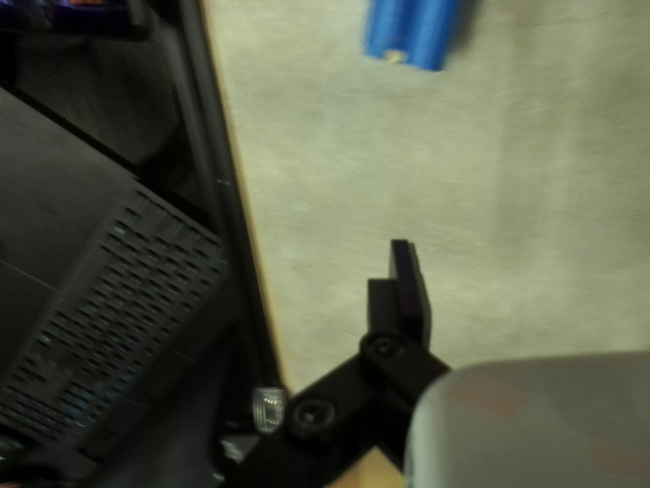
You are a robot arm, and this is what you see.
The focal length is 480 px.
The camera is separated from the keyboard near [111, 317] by 55.6 cm.
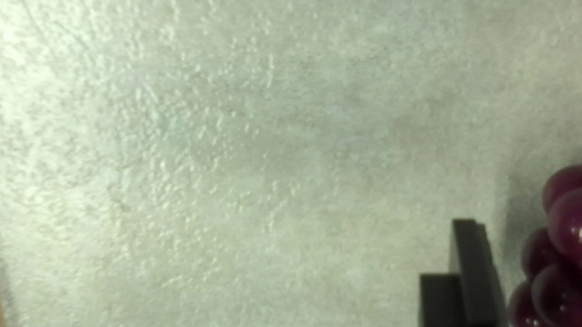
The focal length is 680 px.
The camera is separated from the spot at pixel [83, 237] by 19.0 cm.
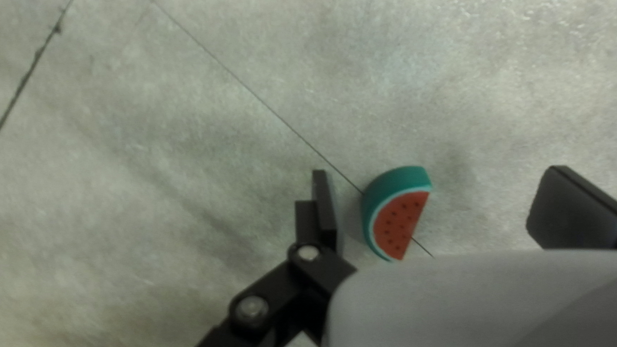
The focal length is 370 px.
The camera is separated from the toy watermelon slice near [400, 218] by 18.6 cm.
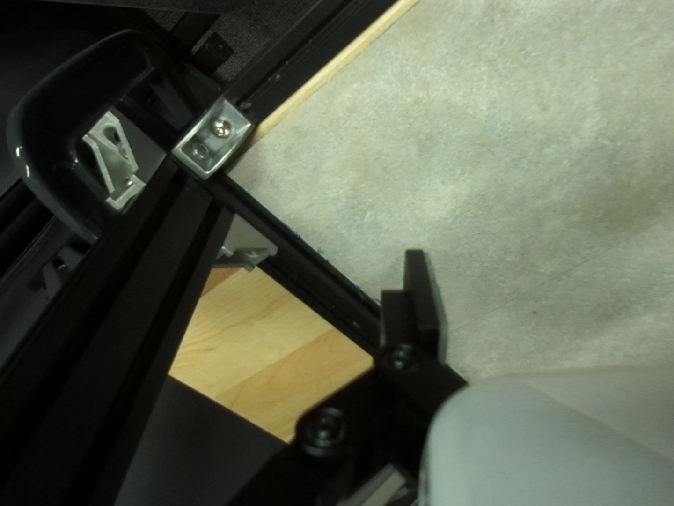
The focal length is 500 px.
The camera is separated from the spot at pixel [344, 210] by 26.2 cm.
